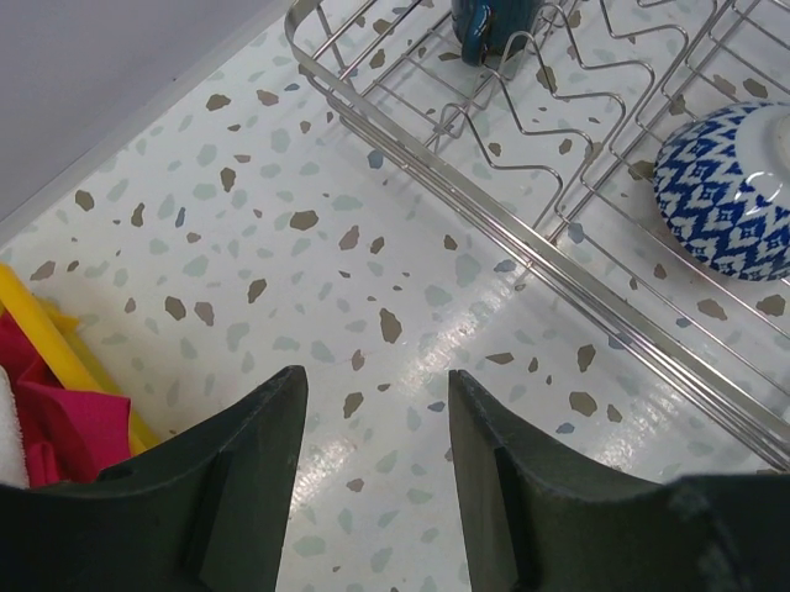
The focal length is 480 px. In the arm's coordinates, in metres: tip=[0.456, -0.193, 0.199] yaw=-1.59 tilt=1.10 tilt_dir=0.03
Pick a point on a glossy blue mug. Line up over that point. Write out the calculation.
Glossy blue mug: at (484, 24)
Going straight down, the gripper lands at: (411, 404)
Error right in the picture ≈ 0.051 m
Error up in the picture ≈ 0.234 m
Picture right, in the arm's axes = (cos(yaw), sin(yaw)) = (cos(-1.59), sin(-1.59)) = (-0.019, -1.000)
Picture up, in the arm's axes = (-sin(yaw), cos(yaw)) = (1.000, -0.019)
Move = error right × picture right + error up × picture up = 0.051 × (-0.019, -1.000) + 0.234 × (1.000, -0.019) = (0.233, -0.055) m
New position = tip + move = (0.456, -0.193) + (0.233, -0.055) = (0.689, -0.248) m
Distance to move = √(0.233² + (-0.055)²) = 0.239 m
Lined up to begin with (within 0.02 m)? 0.239 ≥ 0.02, so no
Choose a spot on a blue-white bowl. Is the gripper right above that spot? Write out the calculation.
Blue-white bowl: at (722, 167)
Going straight down, the gripper lands at: (411, 404)
Error right in the picture ≈ 0.183 m
Error up in the picture ≈ 0.130 m
Picture right, in the arm's axes = (cos(yaw), sin(yaw)) = (cos(-1.59), sin(-1.59)) = (-0.019, -1.000)
Picture up, in the arm's axes = (-sin(yaw), cos(yaw)) = (1.000, -0.019)
Move = error right × picture right + error up × picture up = 0.183 × (-0.019, -1.000) + 0.130 × (1.000, -0.019) = (0.127, -0.185) m
New position = tip + move = (0.456, -0.193) + (0.127, -0.185) = (0.583, -0.378) m
Distance to move = √(0.127² + (-0.185)²) = 0.224 m
Lined up (within 0.02 m)? 0.224 ≥ 0.02, so no
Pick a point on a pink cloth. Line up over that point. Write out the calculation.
Pink cloth: at (75, 431)
Going straight down, the gripper lands at: (411, 404)
Error right in the picture ≈ -0.177 m
Error up in the picture ≈ -0.018 m
Picture right, in the arm's axes = (cos(yaw), sin(yaw)) = (cos(-1.59), sin(-1.59)) = (-0.019, -1.000)
Picture up, in the arm's axes = (-sin(yaw), cos(yaw)) = (1.000, -0.019)
Move = error right × picture right + error up × picture up = -0.177 × (-0.019, -1.000) + (-0.018) × (1.000, -0.019) = (-0.015, 0.177) m
New position = tip + move = (0.456, -0.193) + (-0.015, 0.177) = (0.441, -0.016) m
Distance to move = √((-0.015)² + 0.177²) = 0.178 m
Lined up to begin with (within 0.02 m)? 0.178 ≥ 0.02, so no
